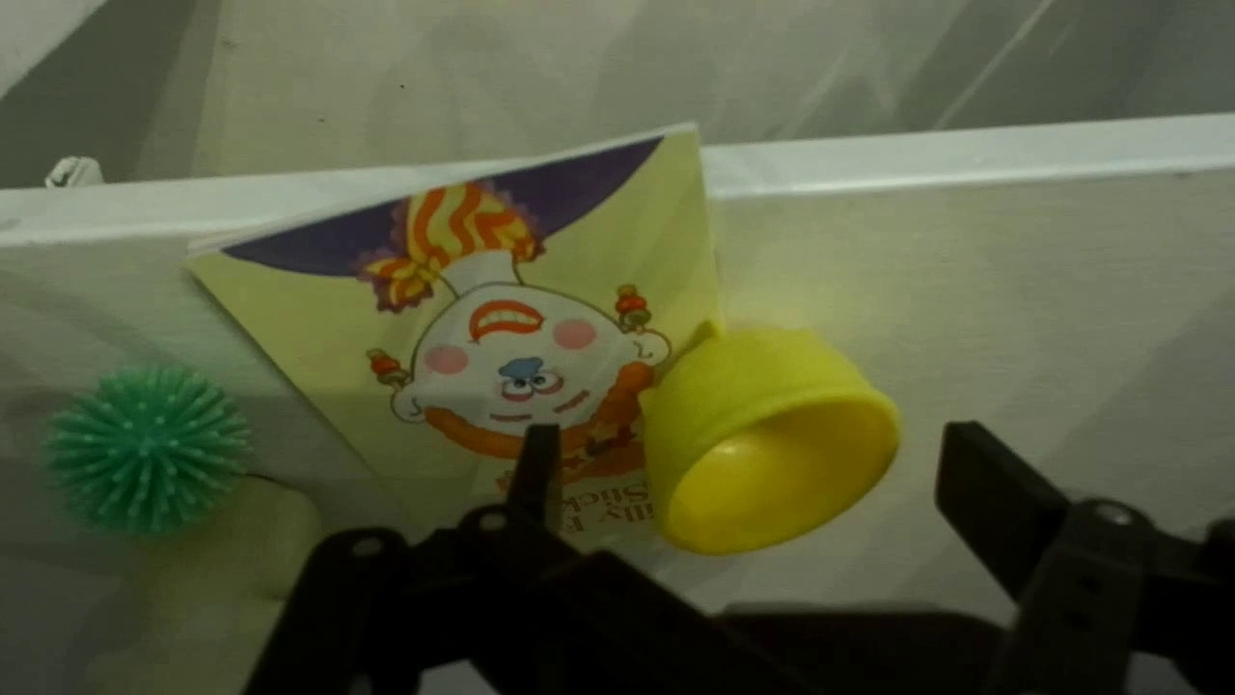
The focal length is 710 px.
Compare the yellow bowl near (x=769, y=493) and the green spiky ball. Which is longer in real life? the yellow bowl
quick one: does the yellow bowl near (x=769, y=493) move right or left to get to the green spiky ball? left
